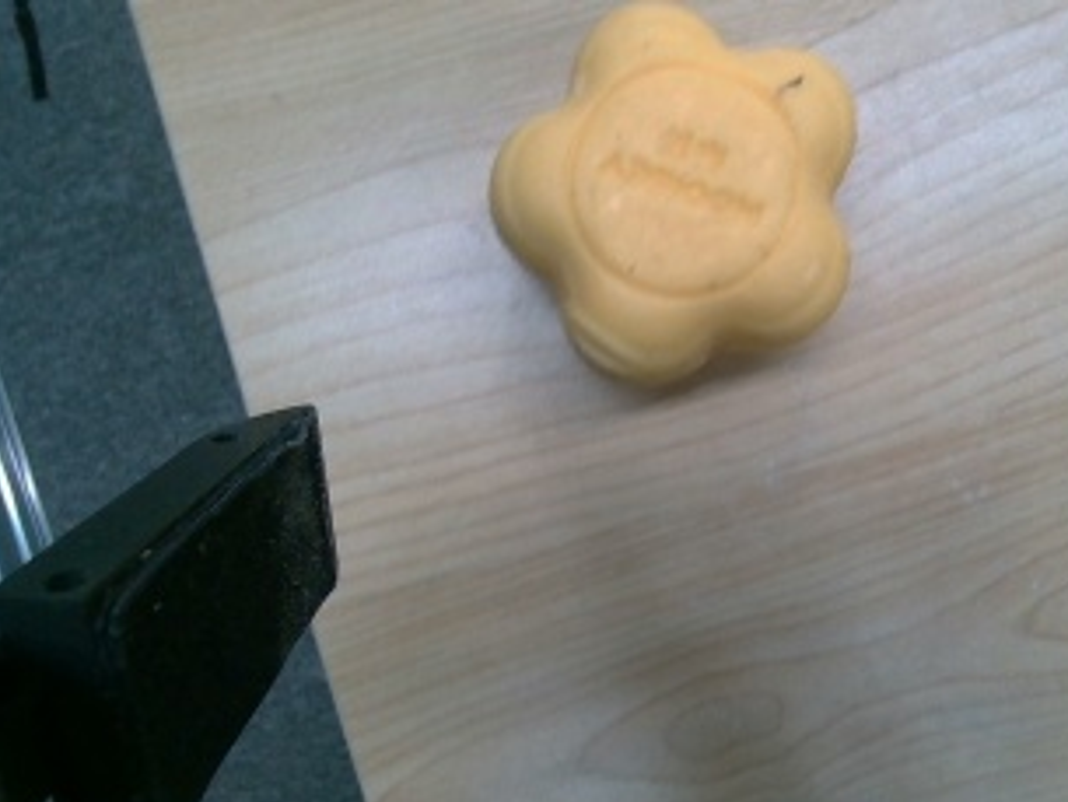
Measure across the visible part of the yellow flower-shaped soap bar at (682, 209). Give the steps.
Actual size: about 6.1 cm
Edge pixels: (578, 345), (803, 54)
Size in pixels = sqrt((803 - 578)^2 + (345 - 54)^2) = 368 px
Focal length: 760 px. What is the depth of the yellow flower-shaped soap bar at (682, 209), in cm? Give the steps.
Depth = focal length * actual size / size in pixels = 760 * 6.1 / 368 = 12.6 cm
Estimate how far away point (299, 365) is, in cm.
16.0
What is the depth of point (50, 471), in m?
0.85
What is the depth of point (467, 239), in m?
0.16
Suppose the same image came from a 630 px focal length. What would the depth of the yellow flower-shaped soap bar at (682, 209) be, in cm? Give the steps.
Depth = focal length * actual size / size in pixels = 630 * 6.1 / 368 = 10.4 cm
